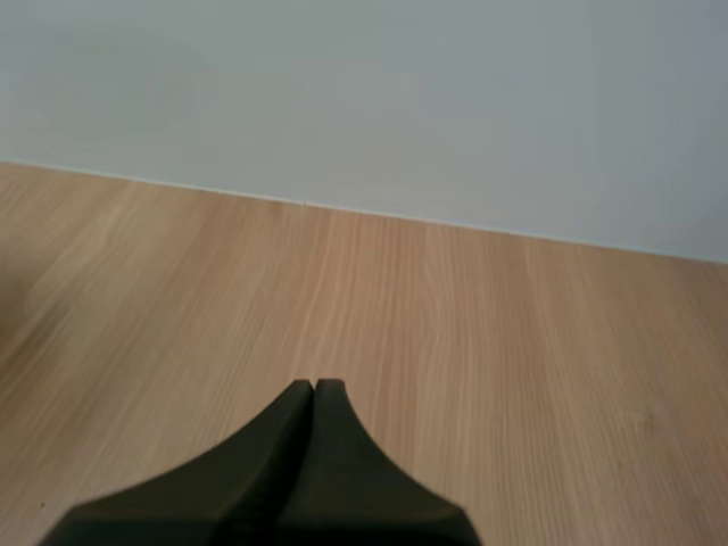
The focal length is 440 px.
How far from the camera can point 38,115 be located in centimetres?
35.8

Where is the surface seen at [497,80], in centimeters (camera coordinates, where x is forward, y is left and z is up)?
(29.2, -8.7, 13.2)

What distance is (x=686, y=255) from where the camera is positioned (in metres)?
0.379

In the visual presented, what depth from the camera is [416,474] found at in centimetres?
23.2

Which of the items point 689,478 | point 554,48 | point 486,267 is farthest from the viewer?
point 486,267

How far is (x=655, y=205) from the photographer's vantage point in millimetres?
346

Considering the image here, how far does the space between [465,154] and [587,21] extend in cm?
11.1

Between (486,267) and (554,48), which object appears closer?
(554,48)

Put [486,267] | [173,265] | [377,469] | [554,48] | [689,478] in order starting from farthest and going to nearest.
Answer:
[486,267]
[173,265]
[554,48]
[689,478]
[377,469]

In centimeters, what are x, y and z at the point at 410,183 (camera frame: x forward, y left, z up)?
(36.1, -3.5, 7.7)

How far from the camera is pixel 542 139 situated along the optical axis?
12.54 inches

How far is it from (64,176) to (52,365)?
0.687 ft

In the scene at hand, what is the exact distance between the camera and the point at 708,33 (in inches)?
10.19

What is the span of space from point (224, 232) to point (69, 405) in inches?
6.44

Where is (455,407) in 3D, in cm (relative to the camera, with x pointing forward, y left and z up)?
(26.3, -5.3, -7.8)

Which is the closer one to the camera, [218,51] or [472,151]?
[218,51]

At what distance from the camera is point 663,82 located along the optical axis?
0.919ft

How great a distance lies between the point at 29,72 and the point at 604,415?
473mm

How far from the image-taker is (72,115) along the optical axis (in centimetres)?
35.4

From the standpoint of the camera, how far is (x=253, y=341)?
0.932 feet

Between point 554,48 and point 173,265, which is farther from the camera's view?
point 173,265

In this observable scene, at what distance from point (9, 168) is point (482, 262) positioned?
423mm

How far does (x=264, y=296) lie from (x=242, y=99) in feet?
0.484
